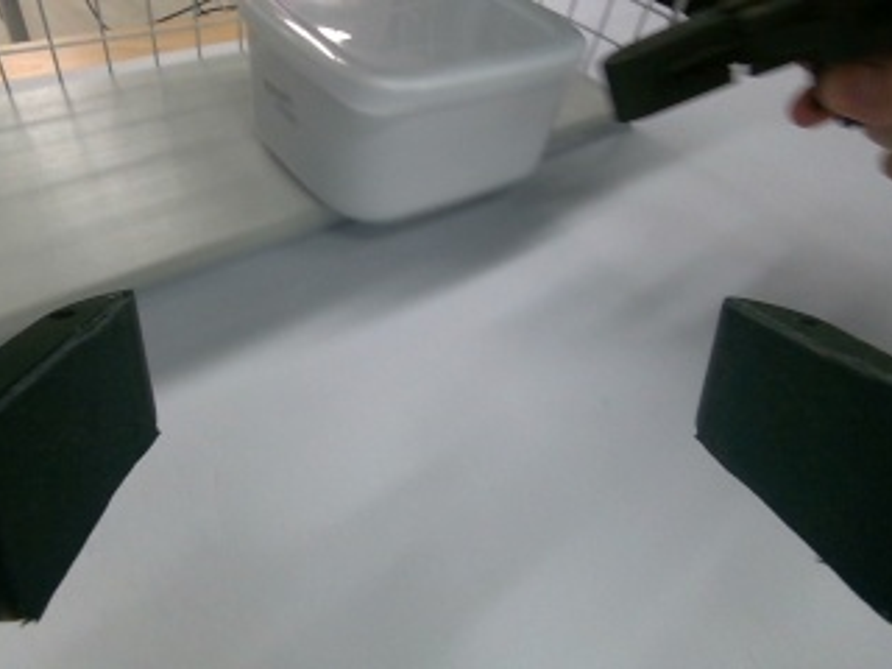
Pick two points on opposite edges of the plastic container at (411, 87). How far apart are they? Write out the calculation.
Physical size ≈ 12.8 cm
Opposite edges: (255, 111), (556, 111)
Size in the image = 556 − 255 = 301 px
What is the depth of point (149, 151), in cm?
26.9
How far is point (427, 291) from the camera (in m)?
0.25
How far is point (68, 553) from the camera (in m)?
0.07
